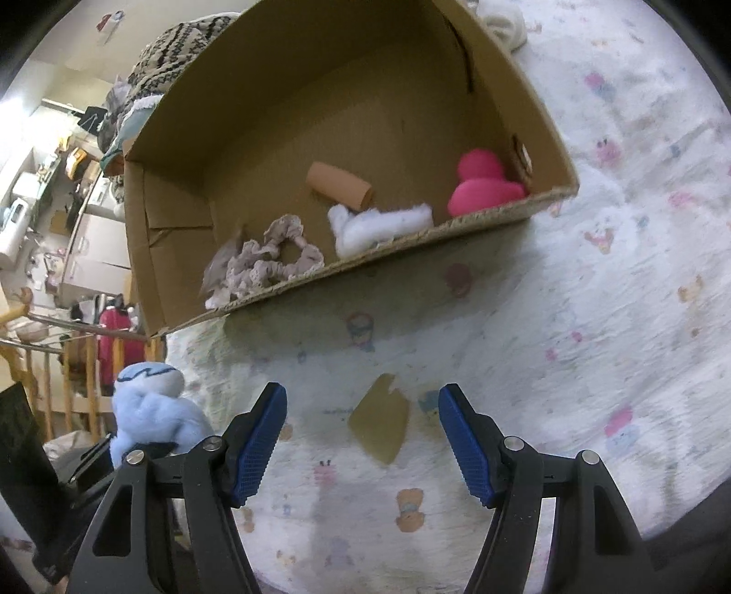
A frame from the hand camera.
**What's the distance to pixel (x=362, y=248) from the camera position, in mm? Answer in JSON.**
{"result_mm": 167}

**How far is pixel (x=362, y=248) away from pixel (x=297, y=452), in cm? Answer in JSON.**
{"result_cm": 15.4}

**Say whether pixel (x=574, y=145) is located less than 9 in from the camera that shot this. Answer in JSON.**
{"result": true}

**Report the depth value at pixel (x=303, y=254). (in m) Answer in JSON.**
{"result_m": 0.209}

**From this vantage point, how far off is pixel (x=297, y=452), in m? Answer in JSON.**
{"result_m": 0.192}

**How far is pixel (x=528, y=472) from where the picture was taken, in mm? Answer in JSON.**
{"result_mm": 60}

